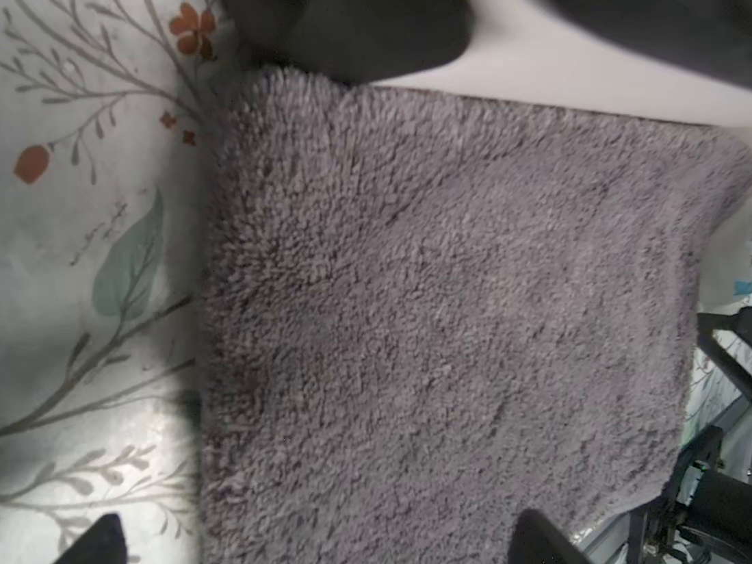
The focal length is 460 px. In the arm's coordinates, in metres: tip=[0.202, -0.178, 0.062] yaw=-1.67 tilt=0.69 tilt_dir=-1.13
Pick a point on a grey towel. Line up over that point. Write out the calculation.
Grey towel: at (442, 326)
Going straight down, the gripper lands at: (240, 469)
Gap right in the picture ≈ 0.065 m
Gap up in the picture ≈ 0.029 m
Picture right, in the arm's axes = (cos(yaw), sin(yaw)) = (cos(-1.67), sin(-1.67)) = (-0.099, -0.995)
Picture up, in the arm's axes = (-sin(yaw), cos(yaw)) = (0.995, -0.099)
Move = gap right · picture right + gap up · picture up = 0.065 · (-0.099, -0.995) + 0.029 · (0.995, -0.099) = (0.022, -0.068) m
New position = tip + move = (0.202, -0.178) + (0.022, -0.068) = (0.224, -0.246) m
Distance to move = √(0.022² + (-0.068)²) = 0.071 m
Lined up before moving (within 0.02 m)? 0.071 ≥ 0.02, so no
